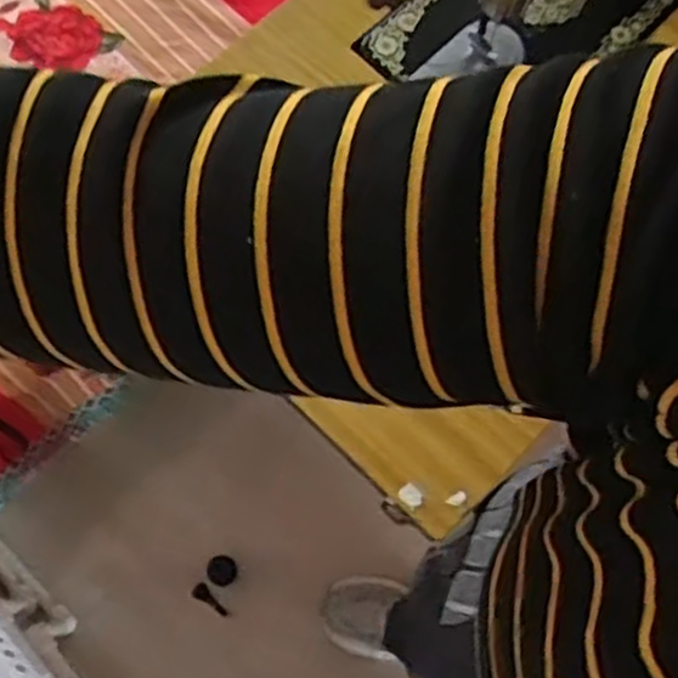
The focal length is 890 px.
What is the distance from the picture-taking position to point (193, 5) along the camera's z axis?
111.4 centimetres

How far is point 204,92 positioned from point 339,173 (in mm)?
58

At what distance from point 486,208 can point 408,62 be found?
0.63 m

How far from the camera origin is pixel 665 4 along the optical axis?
0.84 m

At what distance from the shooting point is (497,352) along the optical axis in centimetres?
23.3

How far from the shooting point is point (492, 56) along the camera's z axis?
0.82 metres

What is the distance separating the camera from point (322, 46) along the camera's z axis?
796mm

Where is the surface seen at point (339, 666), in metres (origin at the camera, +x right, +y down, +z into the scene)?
(-0.001, 0.603, 1.651)

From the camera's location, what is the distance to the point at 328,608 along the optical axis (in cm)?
135.2

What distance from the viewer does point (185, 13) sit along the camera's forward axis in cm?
111.0

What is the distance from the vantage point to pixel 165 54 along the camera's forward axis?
42.89 inches

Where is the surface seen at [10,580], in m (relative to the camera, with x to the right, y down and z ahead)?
(-0.497, 0.363, 1.334)

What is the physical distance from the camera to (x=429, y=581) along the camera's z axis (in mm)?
995

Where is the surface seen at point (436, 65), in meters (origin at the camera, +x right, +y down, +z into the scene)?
(0.087, -0.247, 0.808)
